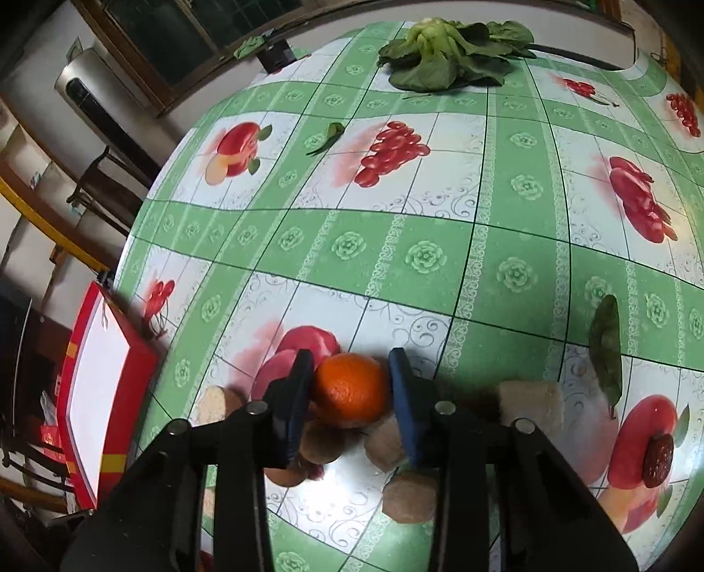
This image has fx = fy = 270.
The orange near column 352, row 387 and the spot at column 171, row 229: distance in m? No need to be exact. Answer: Estimated: 0.29 m.
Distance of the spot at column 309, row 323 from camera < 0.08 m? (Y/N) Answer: N
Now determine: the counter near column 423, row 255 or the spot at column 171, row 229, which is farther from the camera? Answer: The spot at column 171, row 229, I'd say.
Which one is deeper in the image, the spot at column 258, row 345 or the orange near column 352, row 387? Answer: That would be the spot at column 258, row 345.
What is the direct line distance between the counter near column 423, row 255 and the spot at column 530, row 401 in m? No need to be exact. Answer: It's about 0.09 m.
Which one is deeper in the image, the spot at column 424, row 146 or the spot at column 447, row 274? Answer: The farther one is the spot at column 424, row 146.
